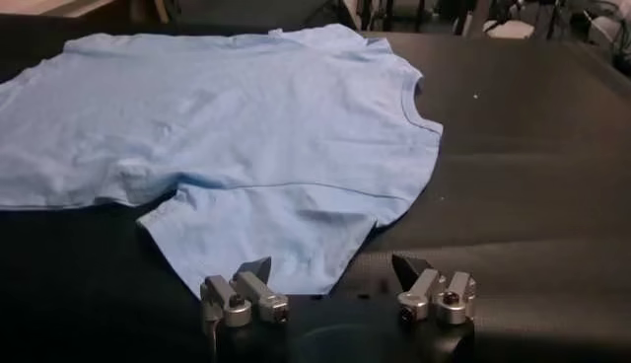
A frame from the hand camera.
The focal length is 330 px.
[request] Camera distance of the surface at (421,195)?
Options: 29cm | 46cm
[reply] 29cm
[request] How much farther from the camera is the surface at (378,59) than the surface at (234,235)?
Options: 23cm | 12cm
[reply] 23cm
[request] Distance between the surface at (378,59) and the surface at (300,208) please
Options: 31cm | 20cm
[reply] 31cm
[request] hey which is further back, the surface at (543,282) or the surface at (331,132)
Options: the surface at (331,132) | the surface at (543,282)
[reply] the surface at (331,132)
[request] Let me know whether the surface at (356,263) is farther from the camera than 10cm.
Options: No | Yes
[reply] Yes
